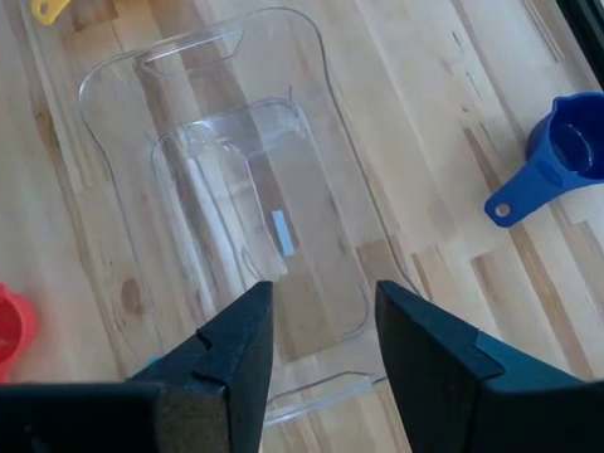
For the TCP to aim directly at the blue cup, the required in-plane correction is twenty-five centimetres right and zero centimetres up.
